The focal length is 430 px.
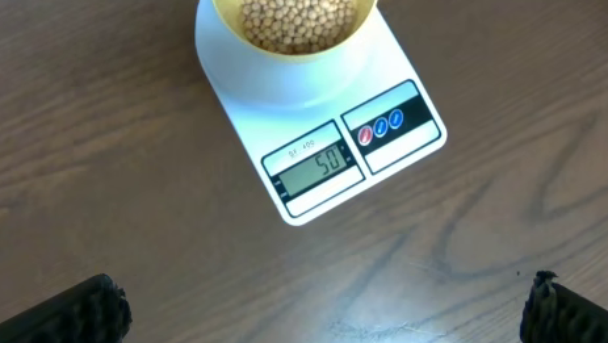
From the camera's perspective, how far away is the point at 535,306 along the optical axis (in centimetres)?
9.4

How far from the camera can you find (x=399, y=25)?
0.37 m

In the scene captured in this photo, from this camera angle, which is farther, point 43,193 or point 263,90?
point 43,193

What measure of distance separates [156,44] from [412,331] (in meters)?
0.32

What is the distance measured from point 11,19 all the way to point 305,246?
1.068 ft

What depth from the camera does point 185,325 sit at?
347mm

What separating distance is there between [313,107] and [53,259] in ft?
0.80

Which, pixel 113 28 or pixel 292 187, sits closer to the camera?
pixel 292 187

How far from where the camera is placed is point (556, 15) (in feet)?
1.21

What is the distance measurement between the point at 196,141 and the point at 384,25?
185mm

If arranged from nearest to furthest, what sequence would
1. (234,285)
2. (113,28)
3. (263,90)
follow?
(263,90) < (234,285) < (113,28)

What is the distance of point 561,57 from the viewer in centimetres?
36.3

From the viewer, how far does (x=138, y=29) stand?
378 mm

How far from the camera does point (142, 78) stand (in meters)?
0.37

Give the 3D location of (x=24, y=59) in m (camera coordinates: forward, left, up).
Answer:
(0.378, 0.242, 0.097)

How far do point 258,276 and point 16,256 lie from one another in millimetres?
196

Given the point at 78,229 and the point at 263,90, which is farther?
the point at 78,229

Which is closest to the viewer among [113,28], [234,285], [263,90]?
[263,90]

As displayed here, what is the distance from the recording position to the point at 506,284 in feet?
1.12

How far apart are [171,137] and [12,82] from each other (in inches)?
5.79

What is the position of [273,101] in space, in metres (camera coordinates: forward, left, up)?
(0.330, 0.023, 0.054)

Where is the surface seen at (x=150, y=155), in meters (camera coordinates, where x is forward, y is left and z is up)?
(0.364, 0.128, 0.014)

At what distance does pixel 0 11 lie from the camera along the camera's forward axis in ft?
1.26
